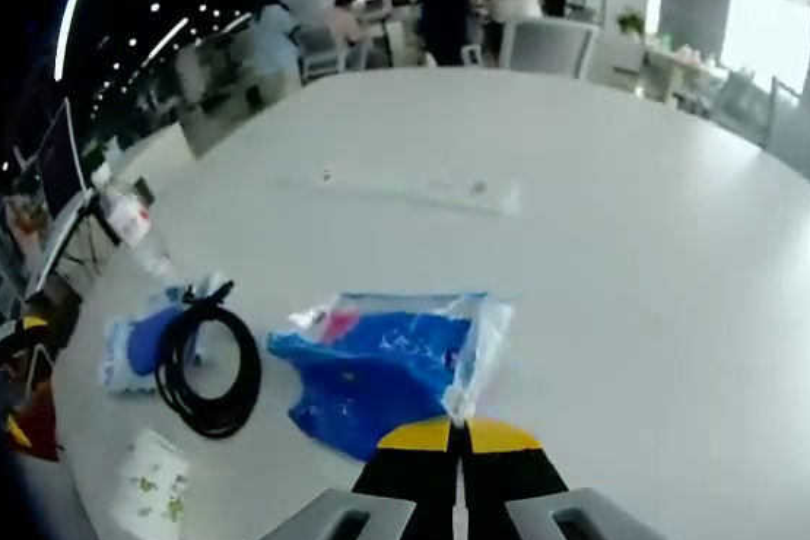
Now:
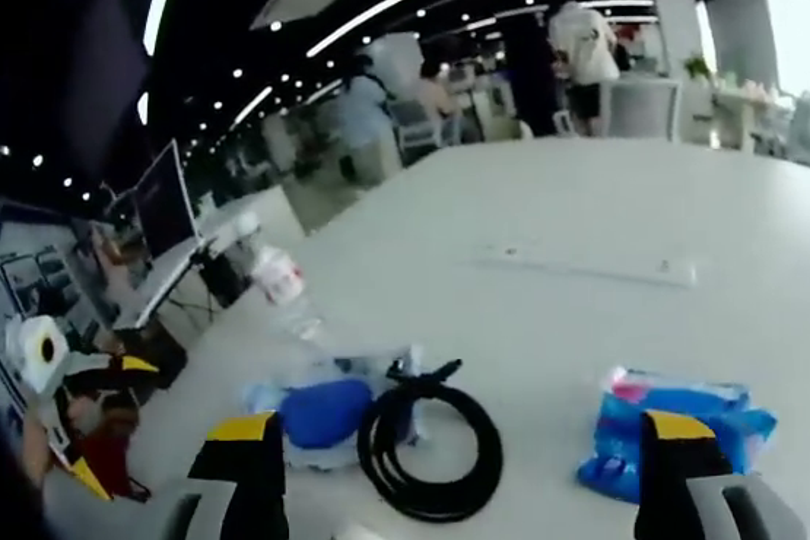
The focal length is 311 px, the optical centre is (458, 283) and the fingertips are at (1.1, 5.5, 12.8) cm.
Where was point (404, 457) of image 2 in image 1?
[189, 376]
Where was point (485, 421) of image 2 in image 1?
[249, 339]
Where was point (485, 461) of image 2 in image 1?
[241, 379]
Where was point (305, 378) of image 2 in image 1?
[145, 311]
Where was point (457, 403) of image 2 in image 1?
[230, 324]
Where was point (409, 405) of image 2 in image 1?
[196, 327]
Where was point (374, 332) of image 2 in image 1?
[206, 262]
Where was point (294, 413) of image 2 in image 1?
[133, 344]
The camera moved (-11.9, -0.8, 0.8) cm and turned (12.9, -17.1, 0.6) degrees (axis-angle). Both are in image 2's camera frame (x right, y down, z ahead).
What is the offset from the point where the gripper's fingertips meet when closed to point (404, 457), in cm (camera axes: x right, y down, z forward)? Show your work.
Match in image 1: (189, 376)
Lens distortion: too large to triangulate
Estimated depth ~ 21.3 cm
Right of the camera ~ -4.2 cm
Down from the camera ~ 13.6 cm
From the fingertips = (right, down, depth) - fingertips = (-4.2, 13.6, 21.3) - (1.1, 5.5, 12.8) = (-5.3, 8.1, 8.5) cm
Would closing now pinch that exact spot? no
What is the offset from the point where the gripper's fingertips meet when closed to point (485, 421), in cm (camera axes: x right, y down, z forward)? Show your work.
Match in image 1: (249, 339)
Lens distortion: too large to triangulate
Estimated depth ~ 20.6 cm
Right of the camera ~ 1.9 cm
Down from the camera ~ 9.8 cm
From the fingertips = (right, down, depth) - fingertips = (1.9, 9.8, 20.6) - (1.1, 5.5, 12.8) = (0.8, 4.3, 7.8) cm
Would closing now pinch that exact spot? no
